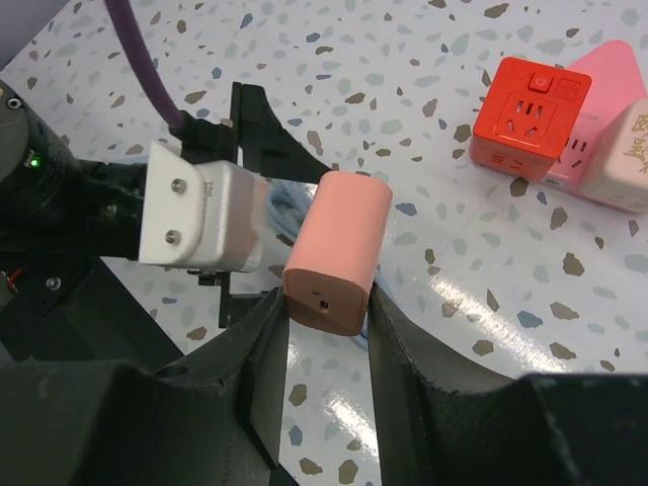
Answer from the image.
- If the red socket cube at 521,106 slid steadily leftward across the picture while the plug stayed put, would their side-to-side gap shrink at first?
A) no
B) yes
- B
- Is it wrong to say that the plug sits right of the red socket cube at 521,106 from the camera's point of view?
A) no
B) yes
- B
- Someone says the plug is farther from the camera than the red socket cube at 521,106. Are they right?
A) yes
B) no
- B
